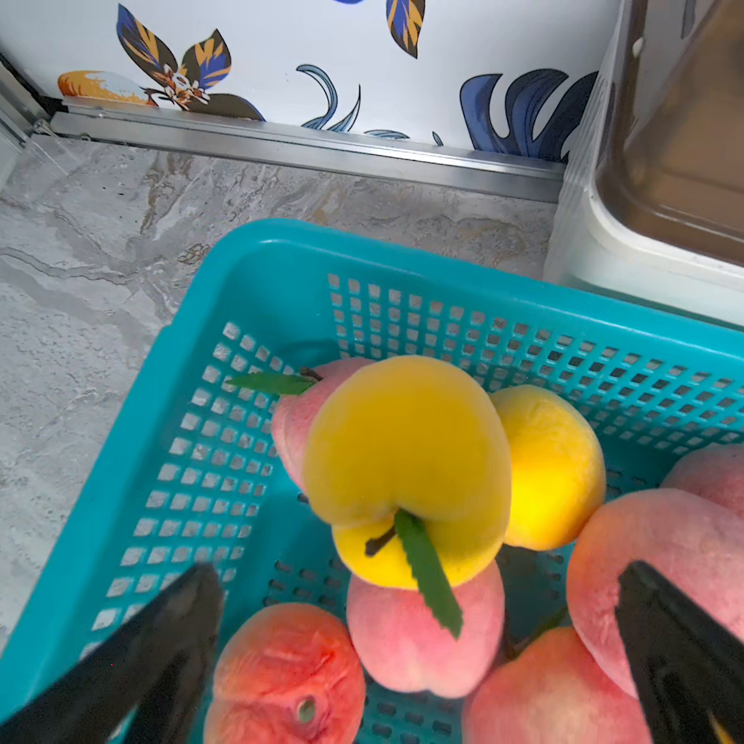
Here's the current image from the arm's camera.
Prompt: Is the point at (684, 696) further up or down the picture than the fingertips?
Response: down

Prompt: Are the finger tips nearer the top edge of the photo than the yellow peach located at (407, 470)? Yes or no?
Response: no

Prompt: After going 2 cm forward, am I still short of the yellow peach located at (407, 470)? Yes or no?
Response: yes

